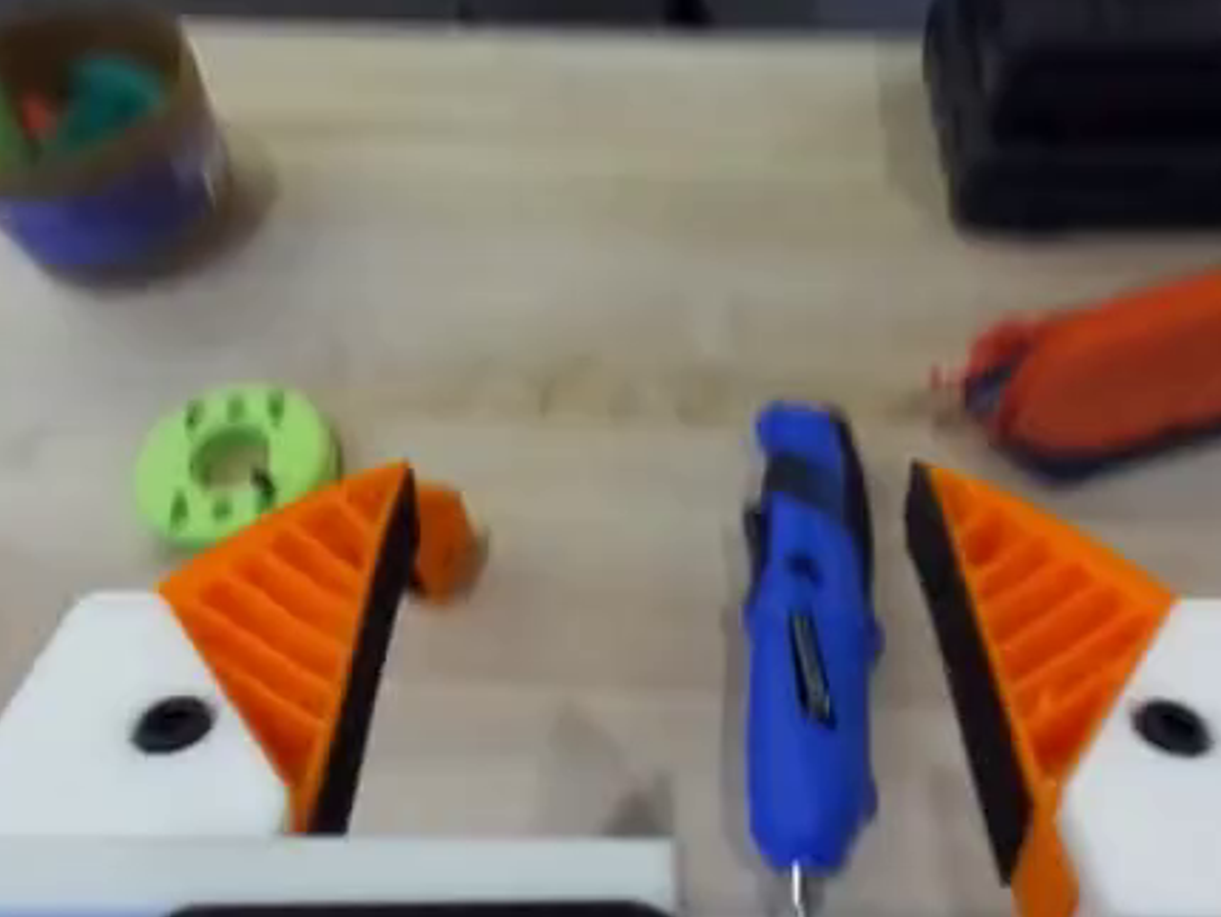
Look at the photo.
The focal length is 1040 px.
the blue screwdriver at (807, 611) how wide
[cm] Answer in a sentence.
To grasp the blue screwdriver at (807, 611), the gripper must open about 4.7 centimetres.

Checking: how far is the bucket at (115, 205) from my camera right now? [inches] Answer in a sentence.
The range from the camera to the bucket at (115, 205) is 20.0 inches.

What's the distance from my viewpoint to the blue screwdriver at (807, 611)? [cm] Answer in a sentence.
Along the camera's viewing axis, the blue screwdriver at (807, 611) is 40.8 centimetres out.

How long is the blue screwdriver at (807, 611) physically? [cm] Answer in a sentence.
The length of the blue screwdriver at (807, 611) is about 19.9 centimetres.

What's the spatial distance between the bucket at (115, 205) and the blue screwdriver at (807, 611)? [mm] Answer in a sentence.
Taking depth into account, the bucket at (115, 205) and the blue screwdriver at (807, 611) are 387 millimetres apart.

